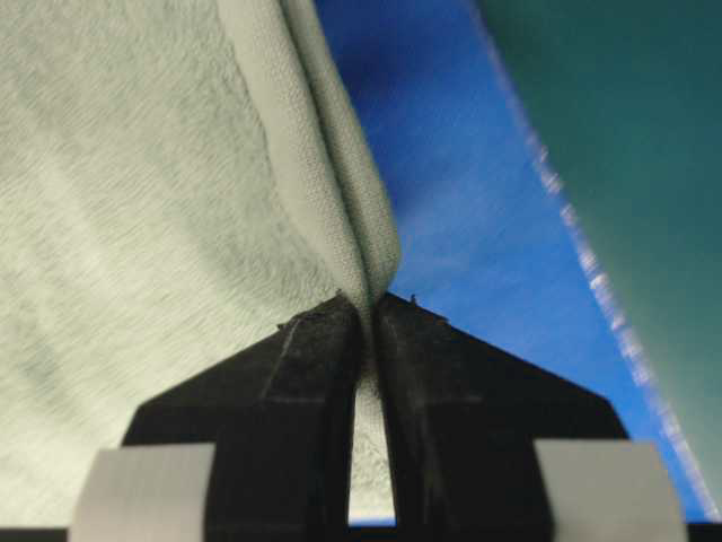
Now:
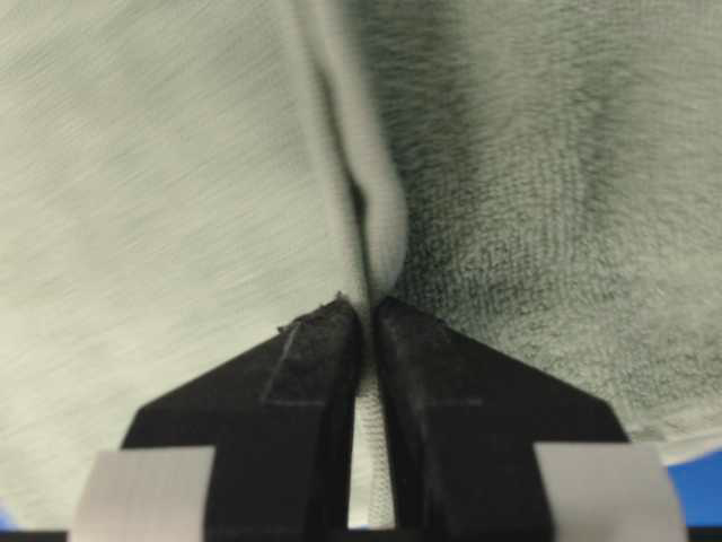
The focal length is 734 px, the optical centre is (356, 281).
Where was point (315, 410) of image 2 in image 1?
on the gripper
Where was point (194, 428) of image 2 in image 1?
on the gripper
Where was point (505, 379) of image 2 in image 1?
on the gripper
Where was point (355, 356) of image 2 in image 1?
on the gripper
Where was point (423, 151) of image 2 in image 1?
out of view
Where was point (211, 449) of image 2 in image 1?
on the gripper
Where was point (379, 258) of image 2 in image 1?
moved
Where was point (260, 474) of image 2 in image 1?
on the gripper
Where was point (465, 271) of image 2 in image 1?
out of view
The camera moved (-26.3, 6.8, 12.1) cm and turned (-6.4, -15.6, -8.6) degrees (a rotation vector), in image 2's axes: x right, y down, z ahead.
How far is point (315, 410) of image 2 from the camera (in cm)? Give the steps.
In image 1: it moves with the camera, so can't triangulate
Depth ≈ 8.9 cm
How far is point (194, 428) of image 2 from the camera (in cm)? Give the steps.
In image 1: it moves with the camera, so can't triangulate
Depth ≈ 8.3 cm
